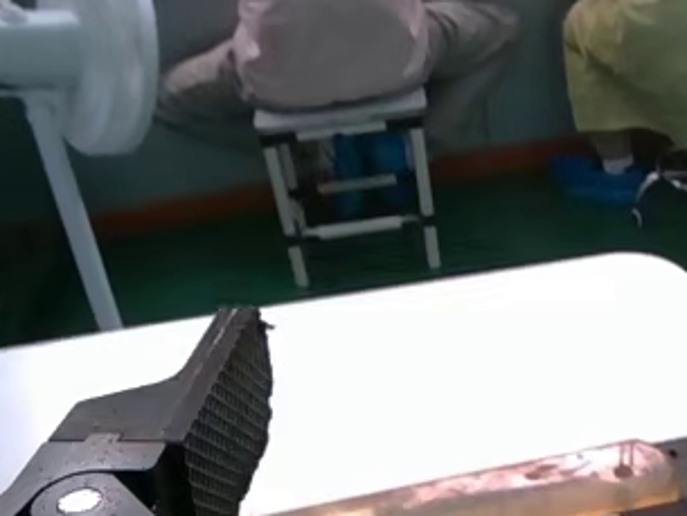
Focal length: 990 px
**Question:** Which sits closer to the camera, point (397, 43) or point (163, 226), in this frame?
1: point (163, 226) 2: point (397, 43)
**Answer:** 2: point (397, 43)

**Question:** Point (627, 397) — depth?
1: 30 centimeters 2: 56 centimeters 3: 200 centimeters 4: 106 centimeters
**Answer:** 2: 56 centimeters

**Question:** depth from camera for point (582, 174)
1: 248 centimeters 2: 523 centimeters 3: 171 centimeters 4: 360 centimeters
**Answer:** 1: 248 centimeters

